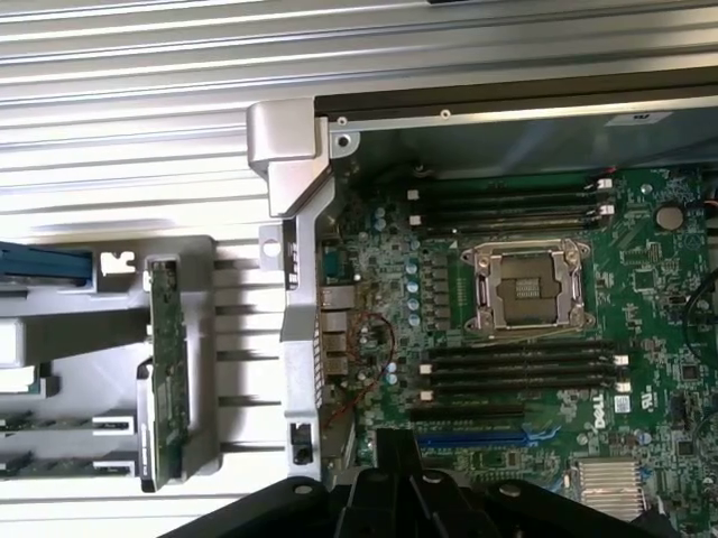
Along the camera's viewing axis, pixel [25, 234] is 0.40 metres out.
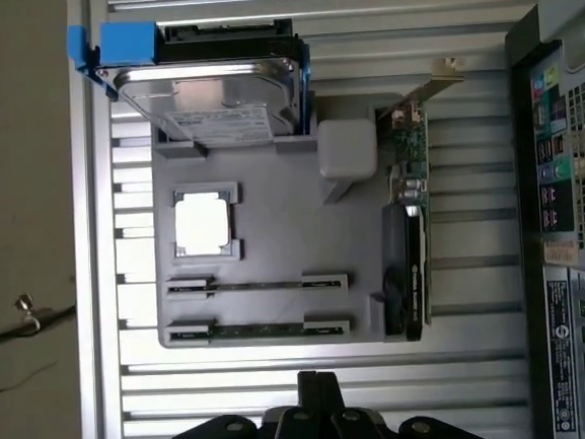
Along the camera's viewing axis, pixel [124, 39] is 0.19 metres out.
